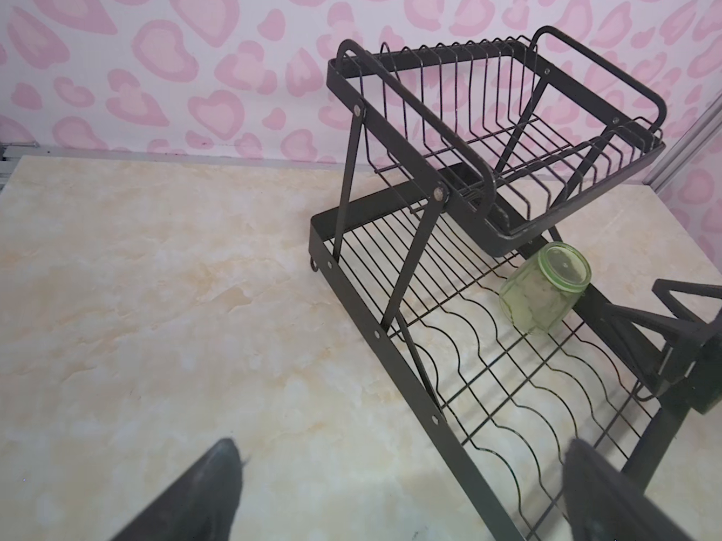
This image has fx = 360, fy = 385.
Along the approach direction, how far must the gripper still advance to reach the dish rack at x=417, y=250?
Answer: Roughly 189 millimeters ahead of the tips.
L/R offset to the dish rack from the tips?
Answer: 14 millimeters to the right, roughly.
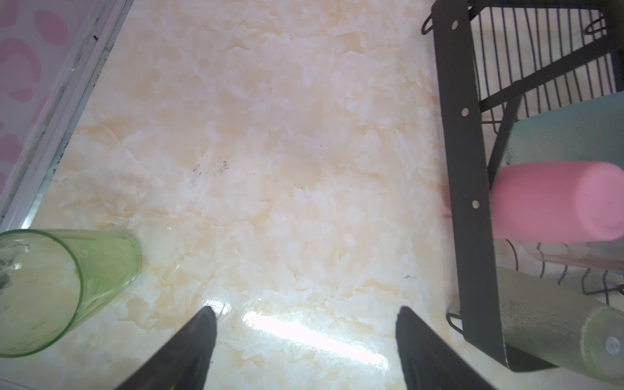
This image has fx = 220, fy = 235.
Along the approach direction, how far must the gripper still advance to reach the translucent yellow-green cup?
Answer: Roughly 113 millimeters ahead of the tips.
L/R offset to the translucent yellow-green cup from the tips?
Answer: 259 millimeters to the left, roughly.
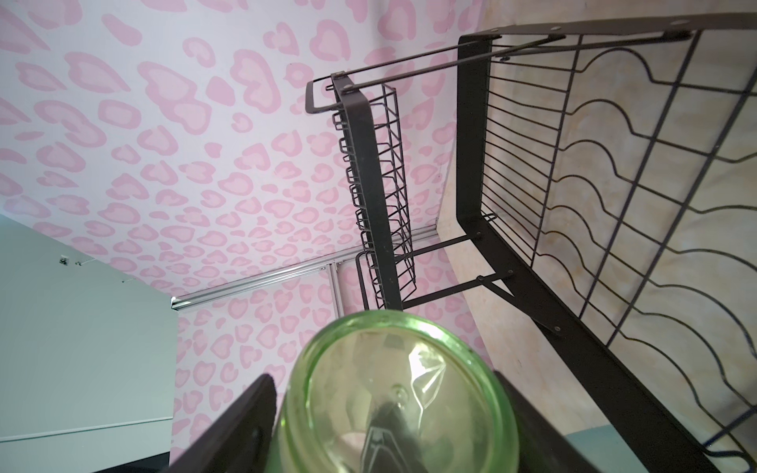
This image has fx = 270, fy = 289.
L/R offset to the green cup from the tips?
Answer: 5 millimeters to the right, roughly.
